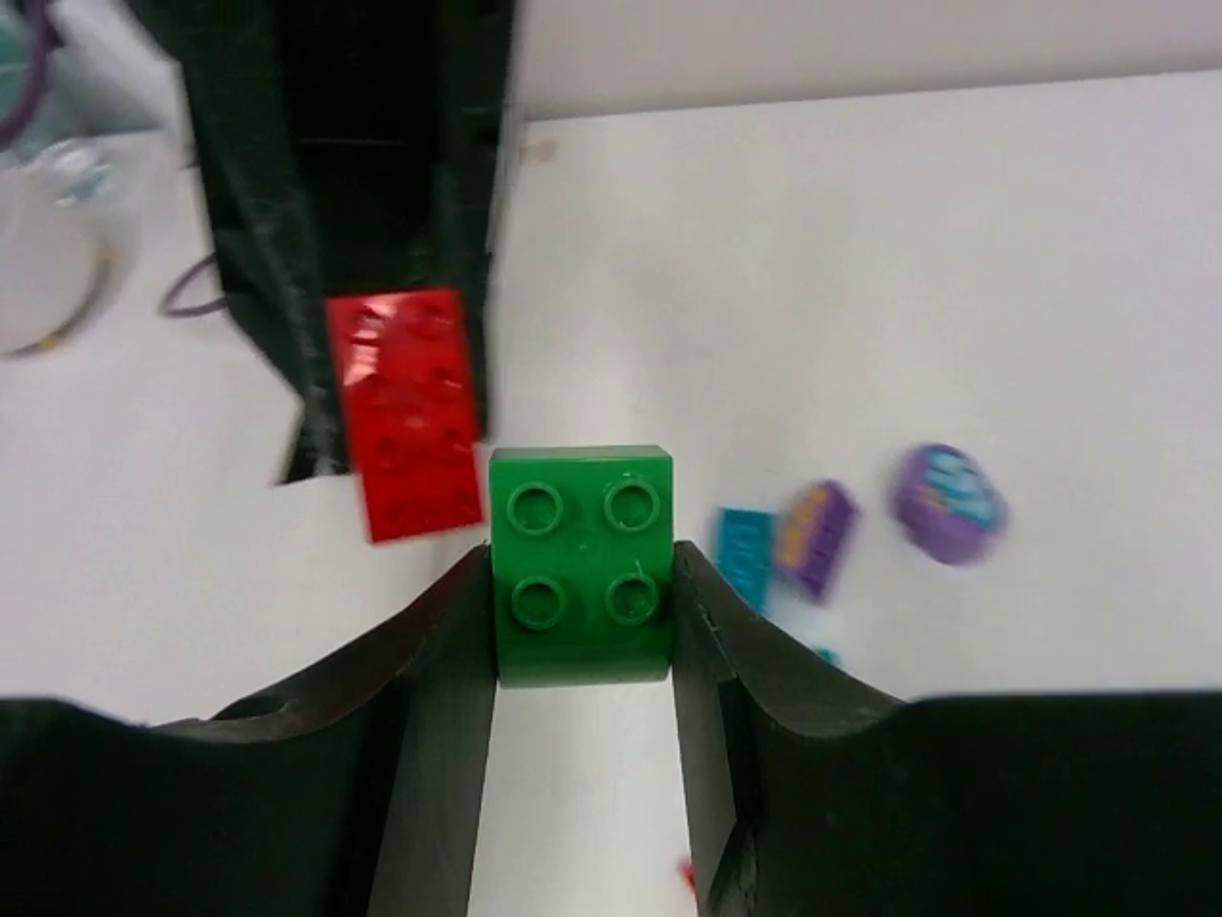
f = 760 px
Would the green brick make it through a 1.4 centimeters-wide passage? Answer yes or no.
No.
